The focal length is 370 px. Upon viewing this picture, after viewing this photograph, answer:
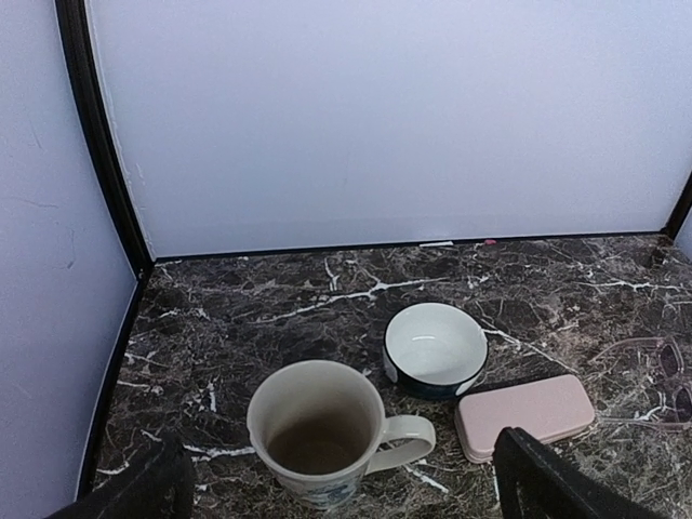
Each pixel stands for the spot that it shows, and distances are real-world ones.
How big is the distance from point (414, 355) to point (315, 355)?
120mm

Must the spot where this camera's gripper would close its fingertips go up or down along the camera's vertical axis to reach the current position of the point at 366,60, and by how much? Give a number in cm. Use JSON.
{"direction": "up", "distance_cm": 31.2}

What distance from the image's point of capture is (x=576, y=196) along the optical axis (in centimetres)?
60.0

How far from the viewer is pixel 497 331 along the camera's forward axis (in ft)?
1.508

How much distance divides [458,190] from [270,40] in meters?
0.366

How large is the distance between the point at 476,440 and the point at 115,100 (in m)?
0.602

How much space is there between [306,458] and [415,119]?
0.446 m

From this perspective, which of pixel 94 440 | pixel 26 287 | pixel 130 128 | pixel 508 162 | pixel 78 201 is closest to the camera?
pixel 26 287

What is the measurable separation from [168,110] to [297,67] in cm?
18.5

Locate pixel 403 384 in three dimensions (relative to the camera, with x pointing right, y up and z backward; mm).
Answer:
(67, -123, -354)

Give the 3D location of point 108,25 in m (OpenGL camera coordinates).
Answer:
(-0.293, 0.302, -0.346)

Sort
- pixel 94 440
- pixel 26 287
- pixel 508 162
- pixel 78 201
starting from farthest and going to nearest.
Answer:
pixel 508 162
pixel 78 201
pixel 94 440
pixel 26 287

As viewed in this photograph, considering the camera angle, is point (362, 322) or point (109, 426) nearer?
point (109, 426)

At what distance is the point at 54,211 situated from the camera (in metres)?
0.354

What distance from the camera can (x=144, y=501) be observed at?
0.067 meters

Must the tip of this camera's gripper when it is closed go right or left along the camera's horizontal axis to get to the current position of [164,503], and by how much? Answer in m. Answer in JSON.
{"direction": "left", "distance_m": 0.048}

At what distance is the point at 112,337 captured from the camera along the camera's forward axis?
475 mm

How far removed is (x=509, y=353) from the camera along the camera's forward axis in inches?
16.99

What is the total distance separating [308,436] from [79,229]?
38.8 cm

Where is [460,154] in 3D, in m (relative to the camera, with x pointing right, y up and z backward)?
(0.188, 0.163, -0.530)

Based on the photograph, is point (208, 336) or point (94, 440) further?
point (208, 336)

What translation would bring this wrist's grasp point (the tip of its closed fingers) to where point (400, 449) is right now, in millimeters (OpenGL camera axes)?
(51, -104, -190)

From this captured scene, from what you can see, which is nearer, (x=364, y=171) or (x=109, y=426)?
(x=109, y=426)

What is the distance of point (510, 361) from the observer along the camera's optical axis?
422 millimetres

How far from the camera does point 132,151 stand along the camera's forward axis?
0.470m

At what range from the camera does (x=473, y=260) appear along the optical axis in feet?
1.882

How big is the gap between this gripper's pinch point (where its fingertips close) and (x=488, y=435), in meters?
0.297
